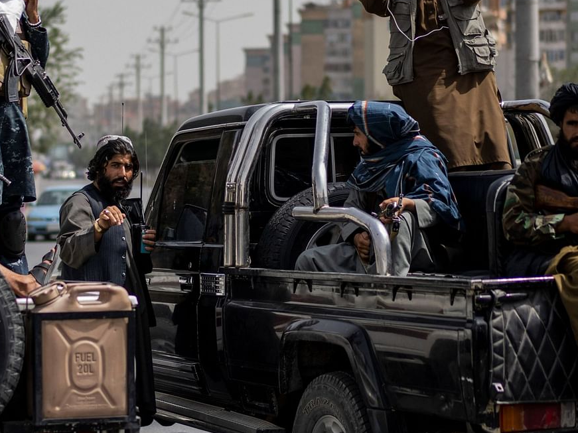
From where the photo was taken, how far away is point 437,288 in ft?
17.3

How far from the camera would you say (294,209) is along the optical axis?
21.7 ft

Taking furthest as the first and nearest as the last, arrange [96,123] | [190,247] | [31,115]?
[31,115], [96,123], [190,247]

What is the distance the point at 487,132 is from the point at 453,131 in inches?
8.7

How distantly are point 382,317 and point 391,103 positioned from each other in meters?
1.48

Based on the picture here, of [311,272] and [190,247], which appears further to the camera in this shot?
[190,247]

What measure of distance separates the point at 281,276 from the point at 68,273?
119 cm

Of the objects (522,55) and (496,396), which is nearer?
(496,396)

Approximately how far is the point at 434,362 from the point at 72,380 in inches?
52.7

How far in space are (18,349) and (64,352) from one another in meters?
0.20

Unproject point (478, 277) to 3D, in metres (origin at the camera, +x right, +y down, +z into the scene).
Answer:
(0.86, 0.28, 6.53)

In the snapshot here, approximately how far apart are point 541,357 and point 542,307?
7.4 inches

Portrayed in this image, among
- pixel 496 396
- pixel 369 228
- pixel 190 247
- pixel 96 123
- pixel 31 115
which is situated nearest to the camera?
pixel 496 396

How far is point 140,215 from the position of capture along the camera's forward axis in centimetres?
739

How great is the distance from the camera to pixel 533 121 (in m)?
8.35

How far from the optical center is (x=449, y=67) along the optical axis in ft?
25.2

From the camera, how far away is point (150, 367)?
7.02m

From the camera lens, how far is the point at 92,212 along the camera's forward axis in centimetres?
707

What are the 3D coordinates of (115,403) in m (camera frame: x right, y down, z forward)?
(-0.63, 0.68, 5.08)

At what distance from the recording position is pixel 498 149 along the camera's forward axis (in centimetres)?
770

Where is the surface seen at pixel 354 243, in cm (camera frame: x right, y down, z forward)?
(29, 12, 626)

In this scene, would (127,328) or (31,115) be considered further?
(31,115)

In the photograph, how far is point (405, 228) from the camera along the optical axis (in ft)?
20.5
